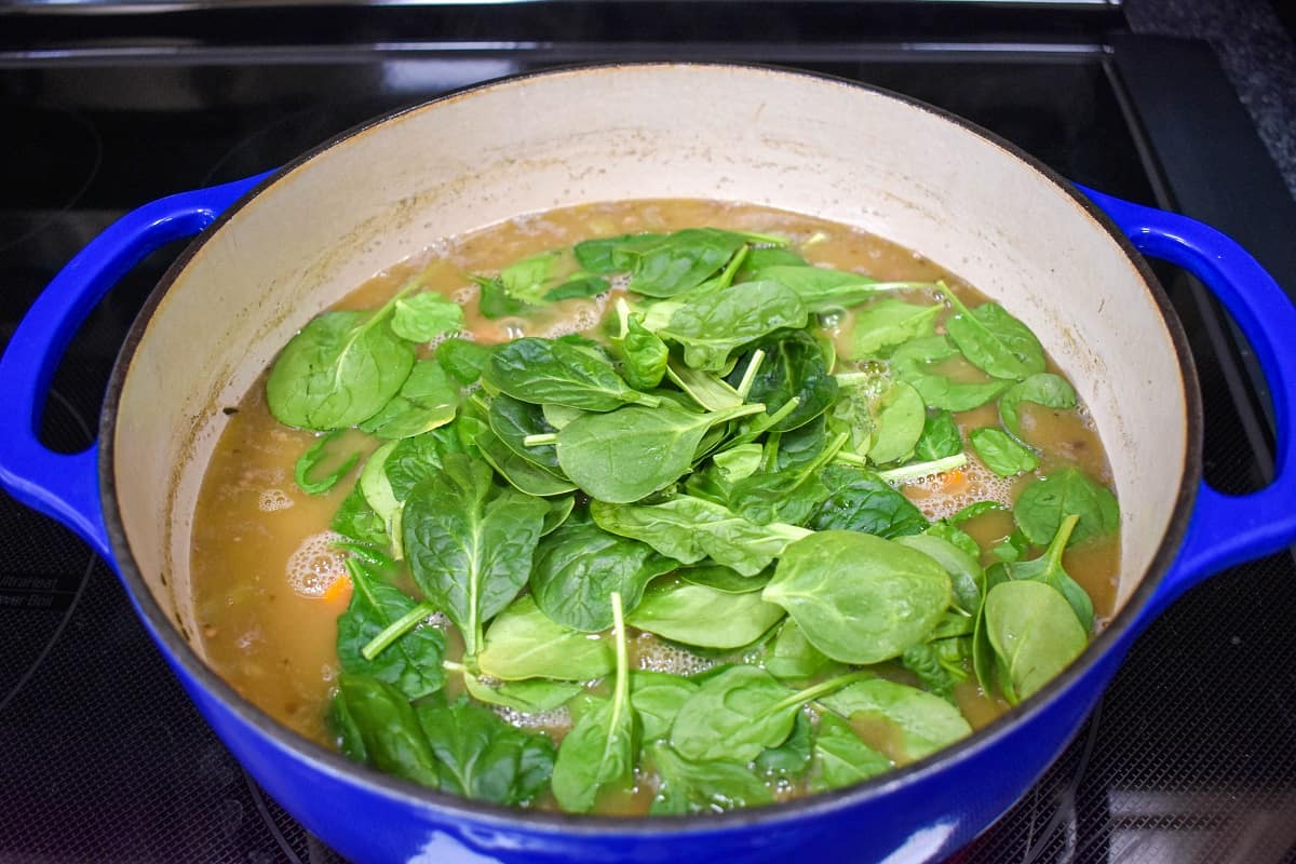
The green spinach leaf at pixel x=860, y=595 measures 37 mm across.
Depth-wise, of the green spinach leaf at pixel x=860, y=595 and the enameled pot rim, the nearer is the enameled pot rim.
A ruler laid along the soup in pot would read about 290 mm.
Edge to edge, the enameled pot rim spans 274 mm.
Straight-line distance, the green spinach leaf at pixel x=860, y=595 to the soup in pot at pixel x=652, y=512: 74 mm.
